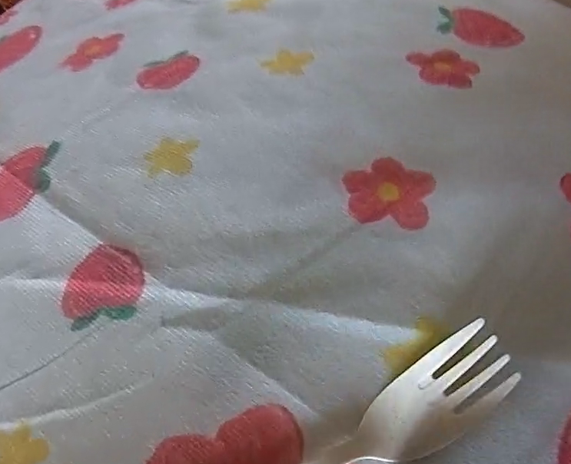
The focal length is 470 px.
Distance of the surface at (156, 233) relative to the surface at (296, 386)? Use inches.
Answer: Roughly 3.2 in in a straight line.
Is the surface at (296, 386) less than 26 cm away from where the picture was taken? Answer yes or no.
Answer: yes
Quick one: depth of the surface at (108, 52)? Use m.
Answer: The surface at (108, 52) sits about 0.273 m away.
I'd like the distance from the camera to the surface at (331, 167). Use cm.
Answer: The depth is 18.4 cm.
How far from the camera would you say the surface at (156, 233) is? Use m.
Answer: The depth is 0.175 m.
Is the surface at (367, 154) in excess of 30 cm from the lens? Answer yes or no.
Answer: no
